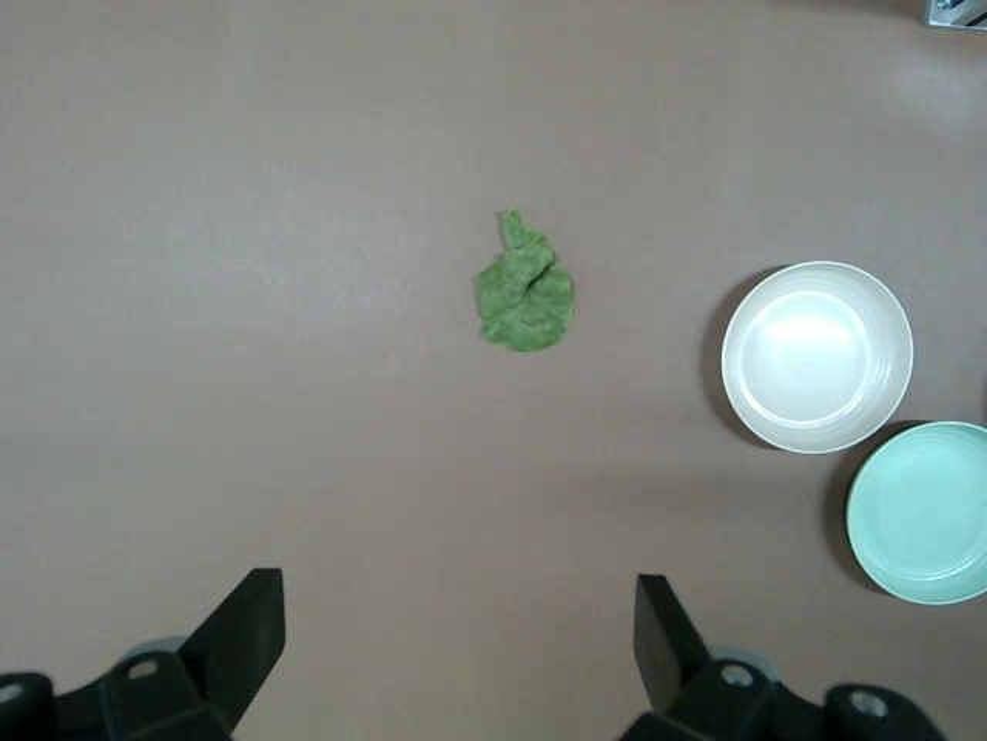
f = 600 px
**Question:** Tell me the width of the plate located at (x=818, y=340) in the real world. Use centimeters.
**Answer:** 19.7

